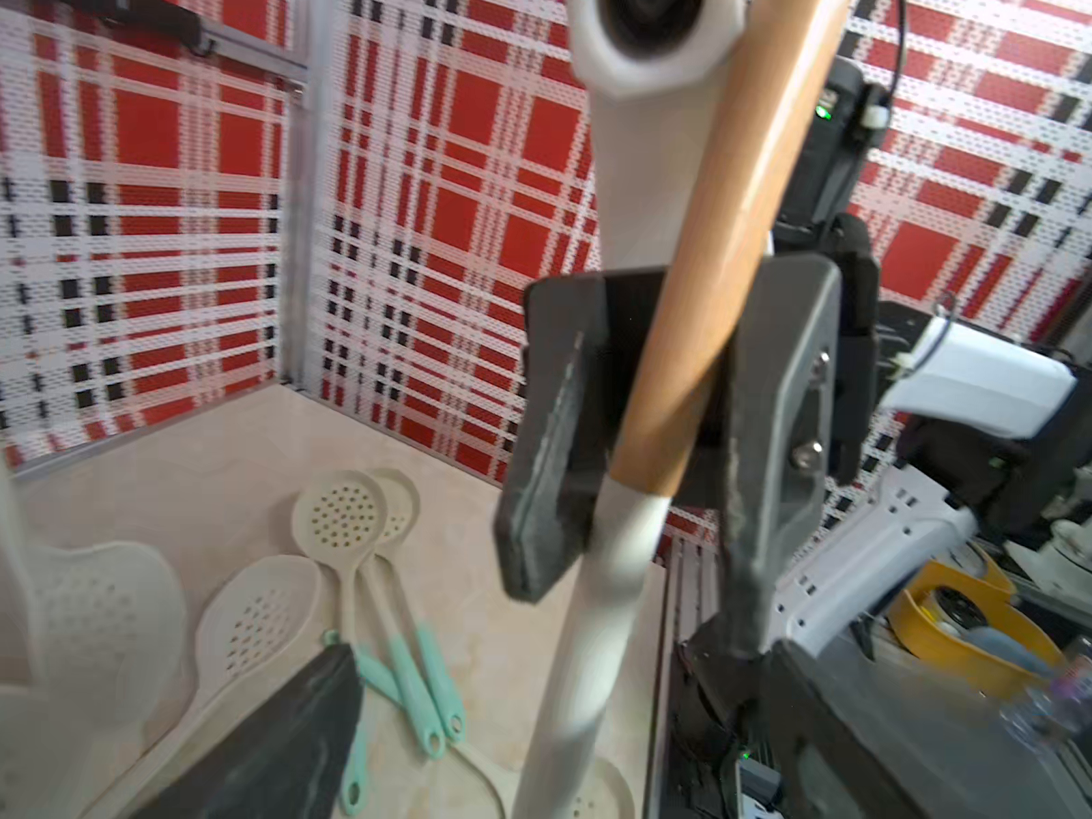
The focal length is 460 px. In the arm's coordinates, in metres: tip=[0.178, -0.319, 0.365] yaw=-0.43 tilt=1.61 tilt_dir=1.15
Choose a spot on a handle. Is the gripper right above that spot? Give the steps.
Handle: pixel (682, 368)
Going straight down, the gripper lands at: (524, 754)
Gap right in the picture ≈ 0.010 m
Gap up in the picture ≈ 0.023 m
Picture right, in the arm's axes = (cos(yaw), sin(yaw)) = (cos(-0.43), sin(-0.43)) = (0.909, -0.417)
Picture up, in the arm's axes = (-sin(yaw), cos(yaw)) = (0.417, 0.909)
Move = gap right * picture right + gap up * picture up = 0.010 * (0.909, -0.417) + 0.023 * (0.417, 0.909) = (0.019, 0.017) m
Target = tip + move = (0.178, -0.319) + (0.019, 0.017) = (0.197, -0.302) m
Length of the move = sqrt(0.019^2 + 0.017^2) = 0.025 m
Lined up (within 0.02 m)? 0.025 >= 0.02, so no
